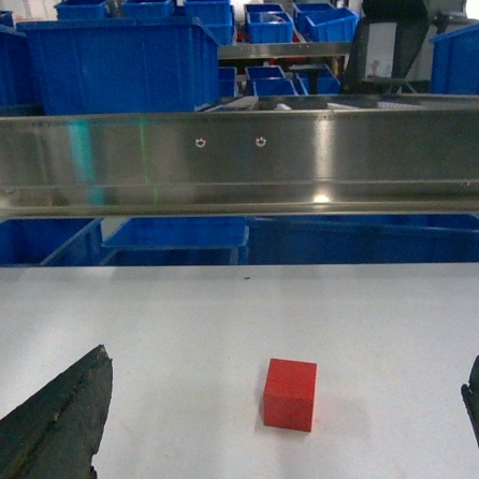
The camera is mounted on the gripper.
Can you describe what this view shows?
A small block rests on a plain white surface, with the dark tips of a gripper at the lower left and right edges. Behind the surface is a long metal structure that looks like a conveyor frame. Many plastic bins are stacked below, on and behind it.
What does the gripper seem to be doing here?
It seems to be getting ready to pick up the small block on the white surface, or to have just put it down.
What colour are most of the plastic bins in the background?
Most of the bins are blue.
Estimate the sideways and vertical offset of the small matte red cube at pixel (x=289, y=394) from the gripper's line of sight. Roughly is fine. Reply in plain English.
2 centimetres to the right and 16 centimetres down to line up with the small matte red cube at pixel (x=289, y=394).
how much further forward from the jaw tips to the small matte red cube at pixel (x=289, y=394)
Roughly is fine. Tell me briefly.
Roughly 14 centimetres ahead of the tips.
